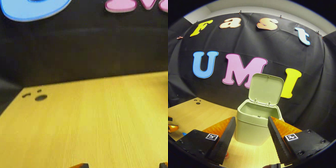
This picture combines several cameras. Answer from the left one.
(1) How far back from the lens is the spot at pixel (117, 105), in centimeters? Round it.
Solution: around 50 cm
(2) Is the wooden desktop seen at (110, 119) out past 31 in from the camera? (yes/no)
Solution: no
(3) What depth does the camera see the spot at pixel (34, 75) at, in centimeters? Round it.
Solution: around 71 cm
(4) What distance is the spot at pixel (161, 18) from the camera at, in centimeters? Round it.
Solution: around 53 cm
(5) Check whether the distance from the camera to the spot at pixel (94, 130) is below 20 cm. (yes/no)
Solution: no
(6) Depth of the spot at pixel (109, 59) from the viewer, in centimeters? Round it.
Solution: around 65 cm
